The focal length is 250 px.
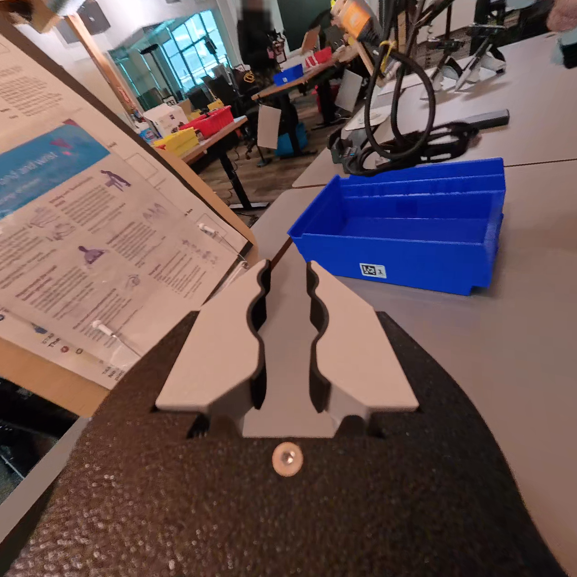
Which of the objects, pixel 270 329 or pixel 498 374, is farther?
pixel 270 329

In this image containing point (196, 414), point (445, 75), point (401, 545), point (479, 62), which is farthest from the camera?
point (445, 75)

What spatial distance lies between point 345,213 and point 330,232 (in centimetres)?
7.7

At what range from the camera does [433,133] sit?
30.80 inches

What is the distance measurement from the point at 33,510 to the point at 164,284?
367 mm

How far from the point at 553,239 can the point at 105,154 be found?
2.131 ft

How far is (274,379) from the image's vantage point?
0.36m

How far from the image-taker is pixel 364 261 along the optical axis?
1.298 ft

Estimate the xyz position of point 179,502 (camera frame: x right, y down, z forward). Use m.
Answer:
(-0.019, 0.038, 0.044)

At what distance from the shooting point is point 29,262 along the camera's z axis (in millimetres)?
266

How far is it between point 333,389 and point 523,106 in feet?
3.45

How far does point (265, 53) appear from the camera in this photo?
307.5cm

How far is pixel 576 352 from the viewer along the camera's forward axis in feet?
0.86

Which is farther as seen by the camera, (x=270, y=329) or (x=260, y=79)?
(x=260, y=79)

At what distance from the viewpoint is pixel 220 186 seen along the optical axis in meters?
3.56

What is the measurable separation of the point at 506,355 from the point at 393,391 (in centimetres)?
31.4

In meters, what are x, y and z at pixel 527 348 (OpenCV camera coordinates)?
(0.273, 0.069, 0.281)

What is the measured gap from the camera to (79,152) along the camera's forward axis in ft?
1.04

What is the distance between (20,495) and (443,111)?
142.2cm

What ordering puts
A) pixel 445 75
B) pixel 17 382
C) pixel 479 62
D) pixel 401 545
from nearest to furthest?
pixel 401 545
pixel 17 382
pixel 479 62
pixel 445 75

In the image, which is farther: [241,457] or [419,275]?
[419,275]

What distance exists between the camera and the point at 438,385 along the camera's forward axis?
0.225 feet

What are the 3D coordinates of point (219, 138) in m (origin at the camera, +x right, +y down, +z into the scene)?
(-0.501, -1.090, 1.817)
